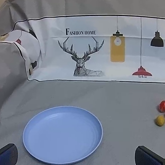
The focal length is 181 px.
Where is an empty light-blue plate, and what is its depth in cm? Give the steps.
Pixel: (62, 135)
Edge pixels: (23, 142), (102, 128)
Size in the image = sqrt((102 - 23)**2 + (142 - 128)**2) = 80 px
Real size ~ 19.6 cm
Distance = focal length * real size / size in the image = 181 * 19.6 / 80 = 44.3 cm
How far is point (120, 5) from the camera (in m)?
0.63
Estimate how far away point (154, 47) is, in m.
0.67
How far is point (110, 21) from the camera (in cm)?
66.7
